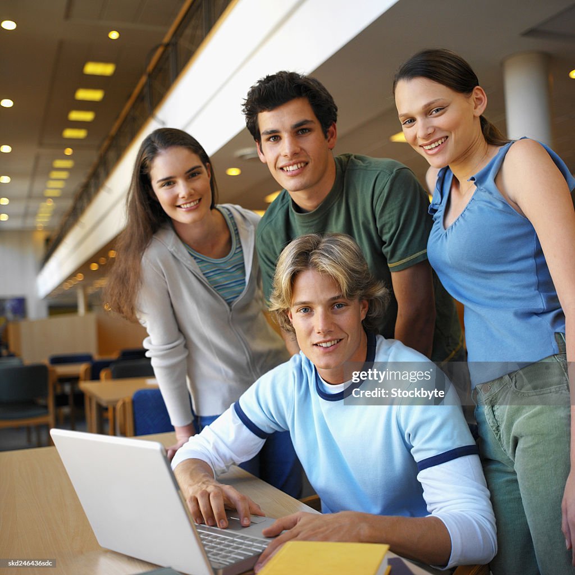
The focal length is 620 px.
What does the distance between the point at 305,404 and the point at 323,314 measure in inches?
8.3

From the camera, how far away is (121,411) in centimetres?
289

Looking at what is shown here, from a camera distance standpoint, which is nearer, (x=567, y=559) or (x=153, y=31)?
(x=567, y=559)

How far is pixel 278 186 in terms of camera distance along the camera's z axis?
6336 mm

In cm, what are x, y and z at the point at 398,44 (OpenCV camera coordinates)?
(54, -118, 302)

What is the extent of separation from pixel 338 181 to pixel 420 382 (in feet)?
2.12

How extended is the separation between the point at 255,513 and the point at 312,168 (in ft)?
2.86

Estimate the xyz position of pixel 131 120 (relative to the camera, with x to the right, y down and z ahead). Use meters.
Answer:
(-2.02, -2.16, 8.05)

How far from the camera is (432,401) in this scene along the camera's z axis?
4.03 feet

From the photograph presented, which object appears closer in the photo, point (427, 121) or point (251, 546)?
point (251, 546)

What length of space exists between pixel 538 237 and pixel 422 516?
0.61 m

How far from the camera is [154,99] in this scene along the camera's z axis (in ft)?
22.2

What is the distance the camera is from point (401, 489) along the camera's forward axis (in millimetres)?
1295

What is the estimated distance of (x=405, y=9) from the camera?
2646 millimetres

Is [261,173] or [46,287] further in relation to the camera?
[46,287]

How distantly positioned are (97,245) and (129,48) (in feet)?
13.4

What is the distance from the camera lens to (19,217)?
1800cm

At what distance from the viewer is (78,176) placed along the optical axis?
43.8 feet

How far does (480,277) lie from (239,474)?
0.79 metres

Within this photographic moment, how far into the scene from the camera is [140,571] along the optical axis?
100 centimetres

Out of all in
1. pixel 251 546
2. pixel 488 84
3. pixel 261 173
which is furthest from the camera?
pixel 261 173

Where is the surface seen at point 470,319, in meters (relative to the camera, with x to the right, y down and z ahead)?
(0.39, 0.07, 1.34)

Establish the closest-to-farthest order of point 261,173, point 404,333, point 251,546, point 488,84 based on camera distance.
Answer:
1. point 251,546
2. point 404,333
3. point 488,84
4. point 261,173
